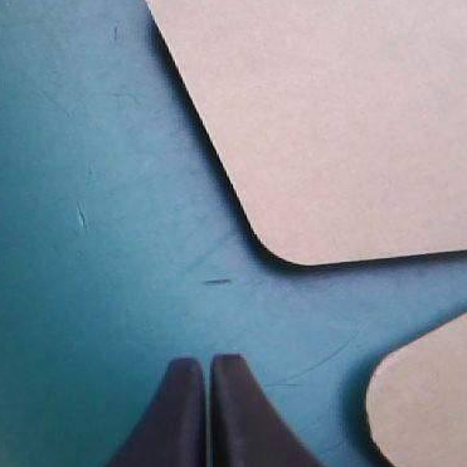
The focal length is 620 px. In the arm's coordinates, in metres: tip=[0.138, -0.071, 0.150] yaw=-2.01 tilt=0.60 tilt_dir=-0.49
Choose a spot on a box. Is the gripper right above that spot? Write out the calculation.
Box: pixel (408, 107)
Going straight down, the gripper lands at: (200, 397)
Gap right in the image ≈ 0.077 m
Gap up in the image ≈ 0.098 m
Image right, in the arm's axes = (cos(yaw), sin(yaw)) = (cos(-2.01), sin(-2.01)) = (-0.425, -0.905)
Image up, in the arm's axes = (-sin(yaw), cos(yaw)) = (0.905, -0.425)
Move = gap right * image right + gap up * image up = 0.077 * (-0.425, -0.905) + 0.098 * (0.905, -0.425) = (0.056, -0.111) m
New position = tip + move = (0.138, -0.071) + (0.056, -0.111) = (0.194, -0.182) m
Length of the move = sqrt(0.056^2 + (-0.111)^2) = 0.124 m
Lined up (within 0.02 m)? 0.124 >= 0.02, so no
